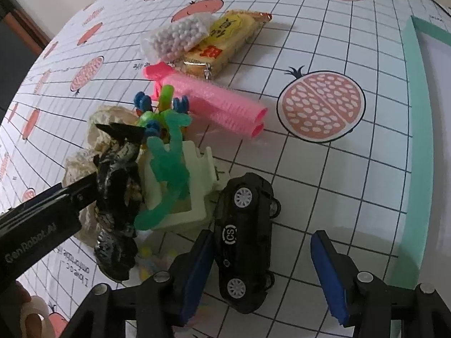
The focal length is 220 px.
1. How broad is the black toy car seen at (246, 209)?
2.8 cm
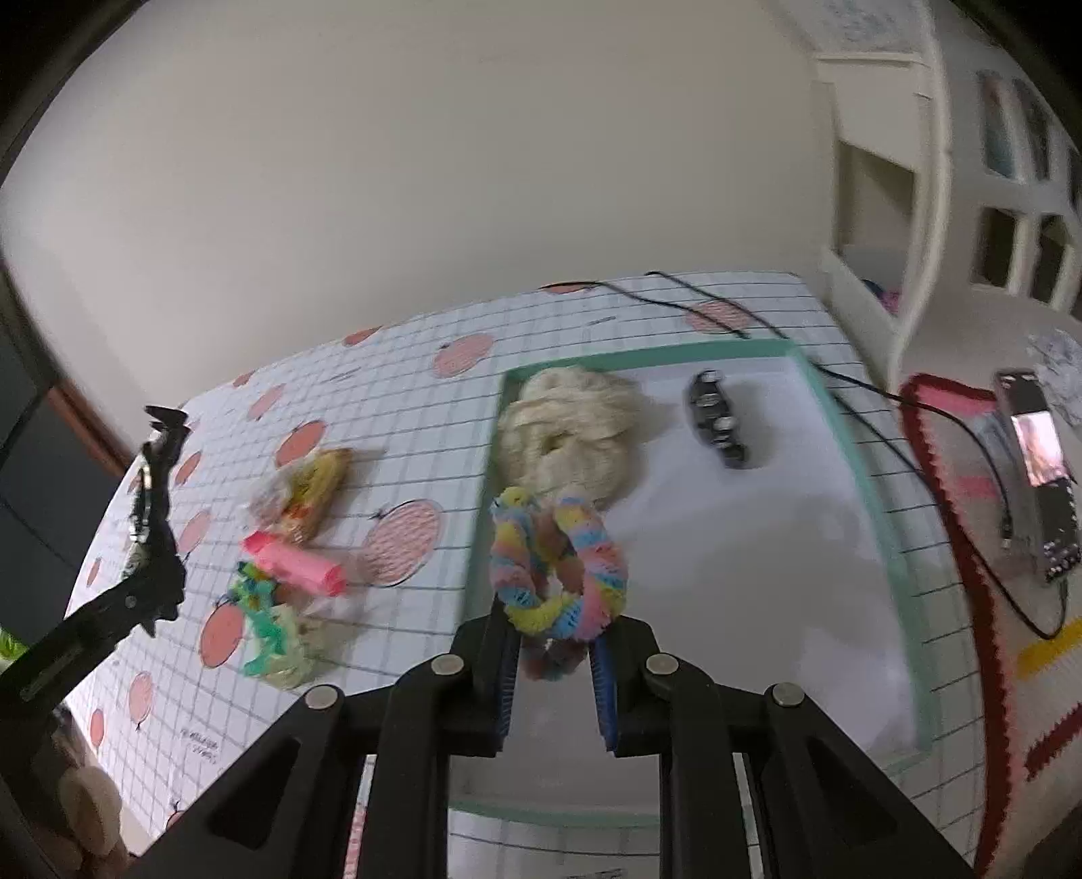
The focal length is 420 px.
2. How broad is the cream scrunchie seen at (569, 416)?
8.7 cm
